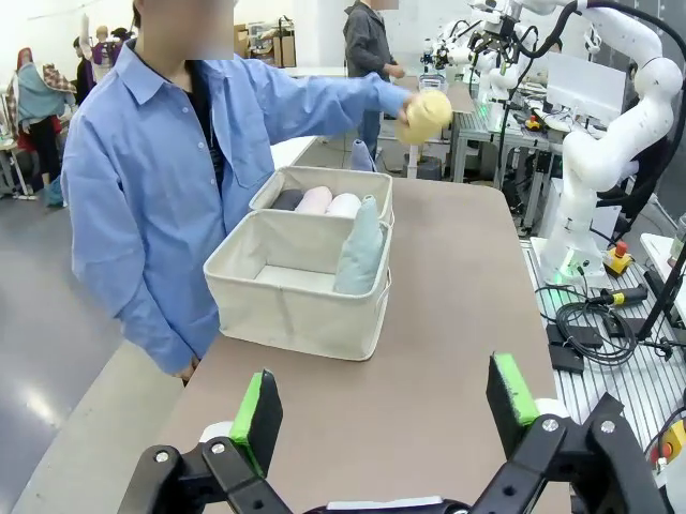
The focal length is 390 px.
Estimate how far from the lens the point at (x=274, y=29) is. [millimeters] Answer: 3520
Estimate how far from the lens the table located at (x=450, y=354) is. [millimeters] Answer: 627
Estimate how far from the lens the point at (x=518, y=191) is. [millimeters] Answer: 2765
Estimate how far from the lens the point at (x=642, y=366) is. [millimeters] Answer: 714
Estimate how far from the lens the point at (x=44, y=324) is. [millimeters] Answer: 1898
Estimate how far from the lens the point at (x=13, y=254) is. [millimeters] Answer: 2553
